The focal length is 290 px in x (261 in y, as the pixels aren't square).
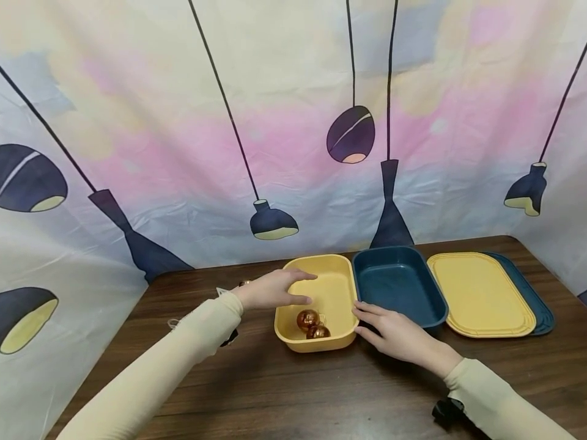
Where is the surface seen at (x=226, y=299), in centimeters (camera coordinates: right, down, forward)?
(-10.0, 13.4, 45.6)

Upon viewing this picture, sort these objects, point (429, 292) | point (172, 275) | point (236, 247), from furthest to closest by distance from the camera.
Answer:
point (172, 275), point (236, 247), point (429, 292)

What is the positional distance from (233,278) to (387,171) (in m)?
0.535

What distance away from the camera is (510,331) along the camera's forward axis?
0.482m

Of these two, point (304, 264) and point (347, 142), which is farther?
point (304, 264)

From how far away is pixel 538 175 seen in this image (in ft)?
1.816

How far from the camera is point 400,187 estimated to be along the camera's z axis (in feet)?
2.106

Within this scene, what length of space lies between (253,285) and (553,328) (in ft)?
1.821

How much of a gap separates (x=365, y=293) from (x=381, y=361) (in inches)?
7.20

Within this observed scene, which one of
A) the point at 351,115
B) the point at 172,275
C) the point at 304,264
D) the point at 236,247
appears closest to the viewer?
the point at 351,115

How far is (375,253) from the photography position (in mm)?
695

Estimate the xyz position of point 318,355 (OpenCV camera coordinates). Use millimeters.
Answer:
(48, 288, 551)

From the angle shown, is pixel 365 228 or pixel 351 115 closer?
pixel 351 115

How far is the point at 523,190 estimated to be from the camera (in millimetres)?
599

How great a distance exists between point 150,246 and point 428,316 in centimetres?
66.9

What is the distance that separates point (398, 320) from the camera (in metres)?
0.457

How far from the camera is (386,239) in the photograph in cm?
75.0

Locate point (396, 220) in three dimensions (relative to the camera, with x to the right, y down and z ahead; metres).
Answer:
(0.261, 0.003, 0.705)

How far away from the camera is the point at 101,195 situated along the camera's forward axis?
2.086 feet

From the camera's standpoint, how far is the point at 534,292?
0.538 meters

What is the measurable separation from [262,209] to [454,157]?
440 mm

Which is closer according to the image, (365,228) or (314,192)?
(314,192)

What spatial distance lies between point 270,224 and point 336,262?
19.1 cm
